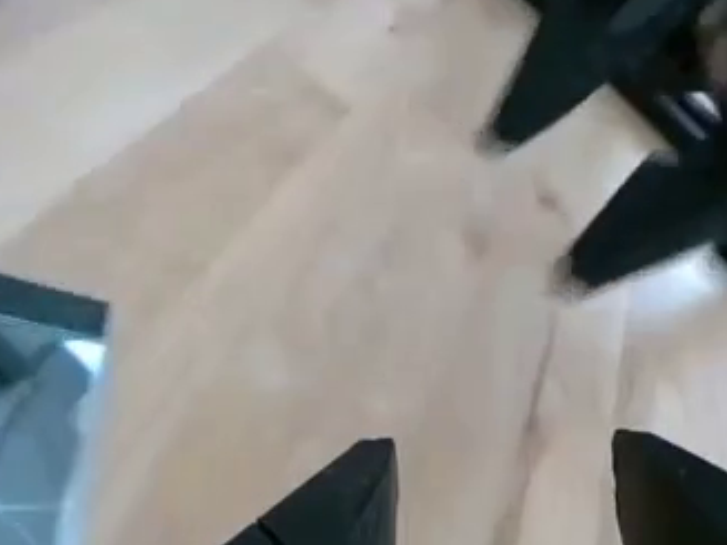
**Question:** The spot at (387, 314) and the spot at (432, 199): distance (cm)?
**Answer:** 8.2 cm.

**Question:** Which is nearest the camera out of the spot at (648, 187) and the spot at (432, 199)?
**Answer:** The spot at (648, 187).

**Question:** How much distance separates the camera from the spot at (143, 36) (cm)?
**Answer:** 29.7 cm.

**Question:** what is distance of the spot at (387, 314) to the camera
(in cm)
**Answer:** 28.4 cm.

